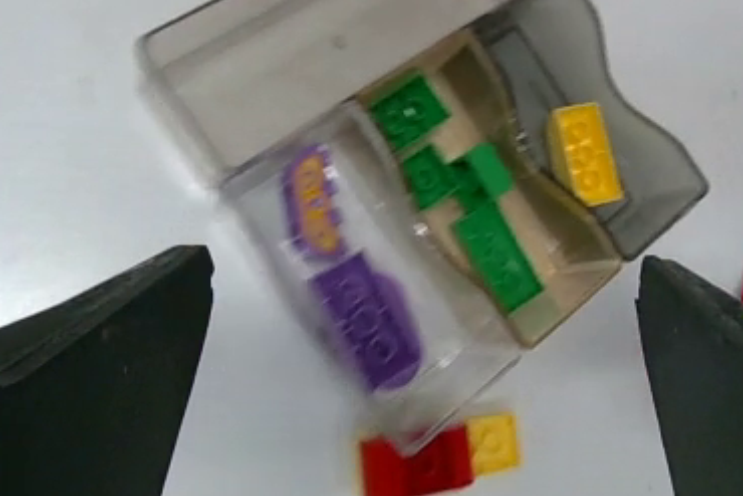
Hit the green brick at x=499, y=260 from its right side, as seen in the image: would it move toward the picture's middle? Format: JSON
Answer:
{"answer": "yes"}
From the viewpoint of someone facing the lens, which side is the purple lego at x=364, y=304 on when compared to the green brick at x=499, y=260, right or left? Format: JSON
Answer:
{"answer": "right"}
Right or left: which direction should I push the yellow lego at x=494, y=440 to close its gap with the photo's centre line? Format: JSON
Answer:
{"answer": "left"}
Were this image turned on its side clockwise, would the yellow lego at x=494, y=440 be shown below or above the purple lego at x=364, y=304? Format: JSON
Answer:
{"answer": "below"}
